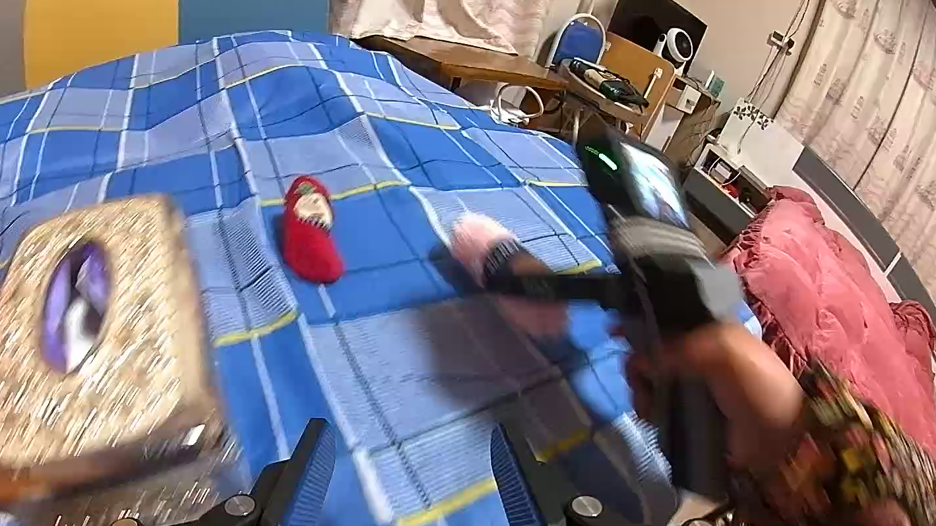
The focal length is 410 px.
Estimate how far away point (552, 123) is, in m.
1.630
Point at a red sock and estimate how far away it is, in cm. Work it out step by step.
Location: (309, 250)
Endpoints: (282, 235), (331, 226)
Size in pixels = sqrt((331 - 282)**2 + (235 - 226)**2) = 50 px
Real size ~ 4.1 cm
Depth = focal length * real size / size in pixels = 410 * 4.1 / 50 = 33.6 cm
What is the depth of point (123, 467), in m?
0.108
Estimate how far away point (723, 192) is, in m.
1.836
